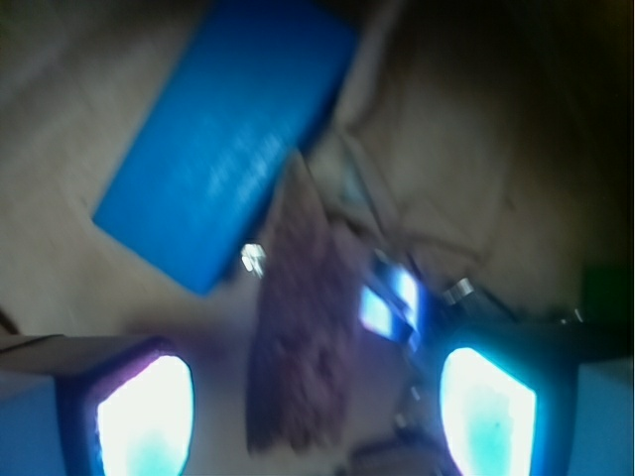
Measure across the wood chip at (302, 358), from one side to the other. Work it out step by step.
Physical size ≈ 6.3 cm
Opposite edges: (291, 446), (323, 207)
Apparent size = √((323 − 291)² + (446 − 207)²) = 241 px
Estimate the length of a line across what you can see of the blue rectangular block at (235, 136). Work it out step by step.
Physical size ≈ 3.2 cm
Opposite edges: (162, 93), (283, 165)
Apparent size = √((283 − 162)² + (165 − 93)²) = 141 px
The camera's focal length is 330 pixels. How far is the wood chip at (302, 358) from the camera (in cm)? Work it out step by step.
Depth = focal length × physical size ÷ apparent size = 330 × 6.3 ÷ 241 = 8.6 cm
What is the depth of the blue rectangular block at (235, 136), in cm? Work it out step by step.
Depth = focal length × physical size ÷ apparent size = 330 × 3.2 ÷ 141 = 7.5 cm
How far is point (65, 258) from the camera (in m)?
0.082
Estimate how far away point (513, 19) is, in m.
0.078
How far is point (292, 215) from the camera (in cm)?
8.0
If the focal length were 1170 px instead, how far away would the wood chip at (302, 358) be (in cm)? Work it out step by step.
Depth = focal length × physical size ÷ apparent size = 1170 × 6.3 ÷ 241 = 30.6 cm
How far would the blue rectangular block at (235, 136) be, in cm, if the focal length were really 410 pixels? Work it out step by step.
Depth = focal length × physical size ÷ apparent size = 410 × 3.2 ÷ 141 = 9.3 cm
